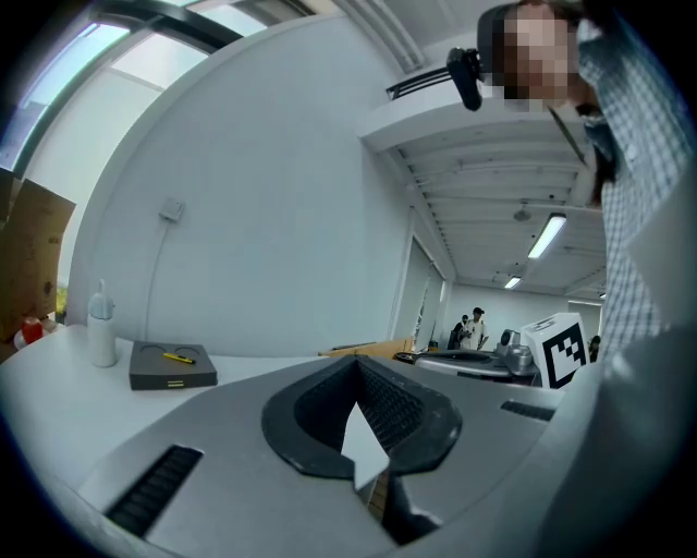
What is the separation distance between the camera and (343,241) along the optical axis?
112.4cm

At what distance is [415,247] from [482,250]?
1.62 meters

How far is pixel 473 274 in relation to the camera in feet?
13.64

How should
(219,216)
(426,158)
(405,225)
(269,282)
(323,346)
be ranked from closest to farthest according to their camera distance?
1. (219,216)
2. (269,282)
3. (323,346)
4. (426,158)
5. (405,225)

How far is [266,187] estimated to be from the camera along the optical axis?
684 mm

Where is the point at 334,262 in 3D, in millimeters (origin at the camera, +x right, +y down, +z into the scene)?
(-112, -104, 1081)

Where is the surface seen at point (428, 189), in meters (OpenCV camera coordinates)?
(0.997, -1.153, 1.862)

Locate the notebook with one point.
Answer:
[172, 366]

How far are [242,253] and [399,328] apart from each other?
239.0 cm

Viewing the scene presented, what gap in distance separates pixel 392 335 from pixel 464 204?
1.99 m

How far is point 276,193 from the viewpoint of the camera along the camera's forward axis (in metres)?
0.73

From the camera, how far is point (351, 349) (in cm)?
119.3

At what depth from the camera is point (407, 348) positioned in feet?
7.26

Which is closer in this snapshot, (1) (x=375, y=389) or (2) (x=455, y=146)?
(1) (x=375, y=389)

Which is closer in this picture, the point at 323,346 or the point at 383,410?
the point at 383,410

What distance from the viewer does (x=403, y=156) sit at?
149.0 cm

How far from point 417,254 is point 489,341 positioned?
140.10 inches

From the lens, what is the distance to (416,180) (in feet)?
5.85
